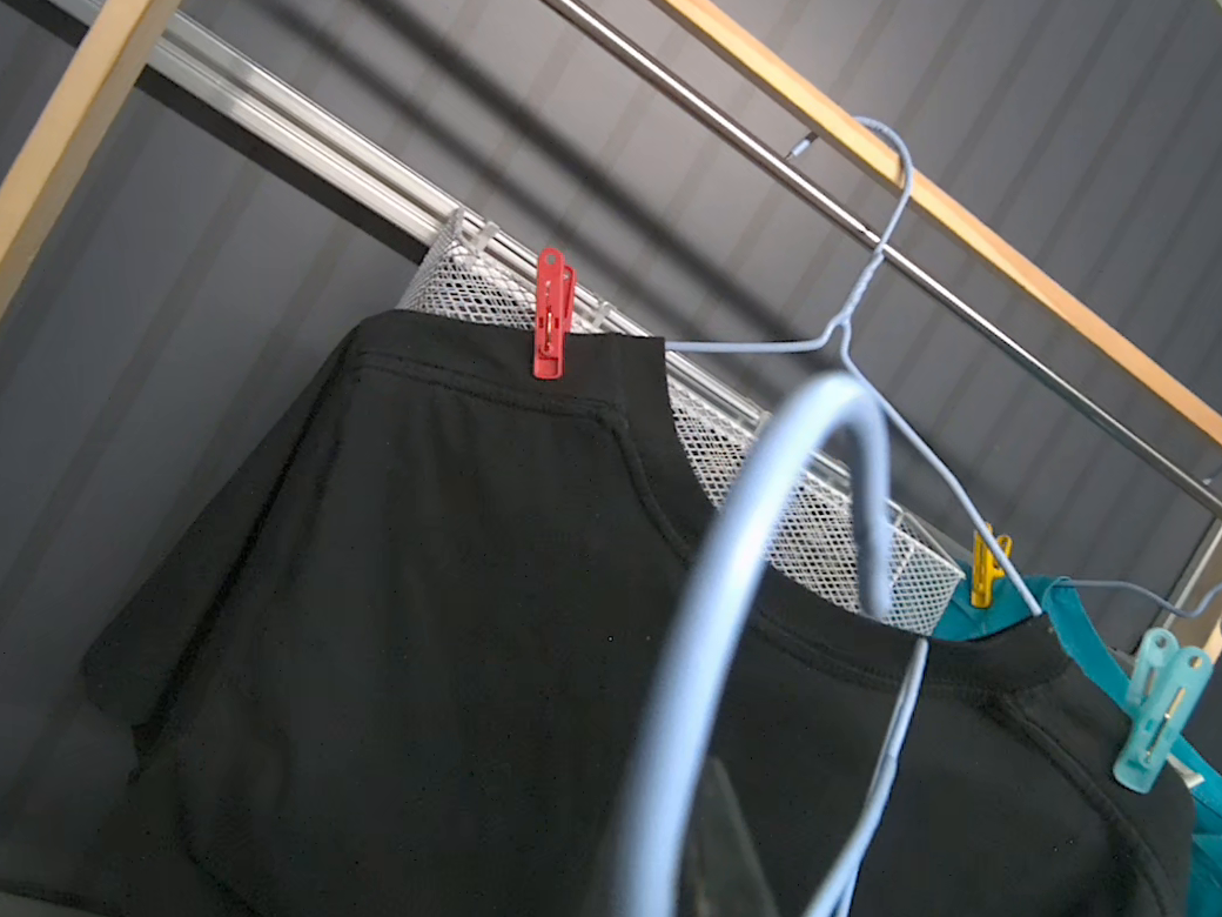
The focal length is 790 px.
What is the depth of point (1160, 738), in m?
0.288
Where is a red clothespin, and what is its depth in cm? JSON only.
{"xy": [552, 282], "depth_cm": 35.5}
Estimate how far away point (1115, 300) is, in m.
0.680
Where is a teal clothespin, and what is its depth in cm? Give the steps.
Position in the image: (1172, 669)
Edge pixels: (1116, 779), (1183, 644)
Apparent size = √((1183 − 1116)² + (779 − 644)²) = 151 px
Real size ≈ 5.2 cm
Distance = focal length × real size ÷ apparent size = 790 × 5.2 ÷ 151 = 27.2 cm
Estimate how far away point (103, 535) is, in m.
0.459
